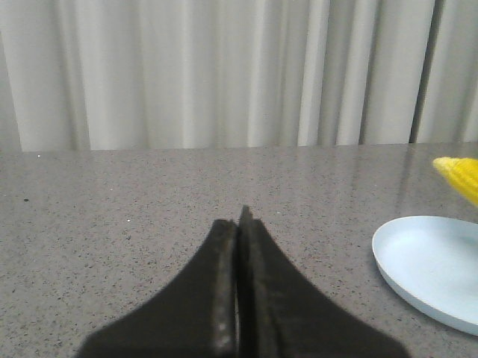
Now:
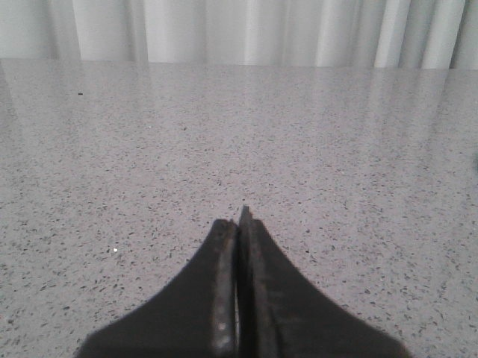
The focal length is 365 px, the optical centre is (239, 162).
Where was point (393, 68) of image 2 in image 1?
[313, 148]
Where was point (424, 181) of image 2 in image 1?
[328, 284]
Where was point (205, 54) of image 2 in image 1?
[146, 139]
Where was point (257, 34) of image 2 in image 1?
[193, 123]
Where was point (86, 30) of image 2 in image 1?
[28, 124]
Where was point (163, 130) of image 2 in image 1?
[108, 241]
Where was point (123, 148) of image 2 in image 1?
[71, 268]
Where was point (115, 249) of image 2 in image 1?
out of view
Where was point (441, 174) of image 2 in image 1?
[341, 275]
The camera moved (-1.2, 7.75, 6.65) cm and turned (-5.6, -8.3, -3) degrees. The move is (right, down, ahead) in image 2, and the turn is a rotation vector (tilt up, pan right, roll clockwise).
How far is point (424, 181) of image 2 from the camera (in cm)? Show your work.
Match in image 1: (328, 284)
Lens distortion: small
Without the rotation = (328, 284) rotated by (5.6, 8.3, 3) degrees = (377, 256)
Shift in y = 256 - 181 = 75 px
Pixels from centre = 256 - 162 = 94 px
Depth = (focal length × move down - pixels from centre × move ahead) / shift = (365 × 7.75 - 94 × 6.65) / 75 = (2828.75 - 625.1) / 75 = 2203.65 / 75 = 29.4 cm
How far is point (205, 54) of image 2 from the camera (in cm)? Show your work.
Match in image 1: (146, 139)
Lens distortion: small
Without the rotation = (146, 139) rotated by (5.6, 8.3, 3) degrees = (202, 100)
Shift in y = 100 - 54 = 46 px
Pixels from centre = 100 - 162 = -62 px
Depth = (focal length × move down - pixels from centre × move ahead) / shift = (365 × 7.75 - (-62) × 6.65) / 46 = (2828.75 - (-412.3)) / 46 = 3241.05 / 46 = 70.5 cm
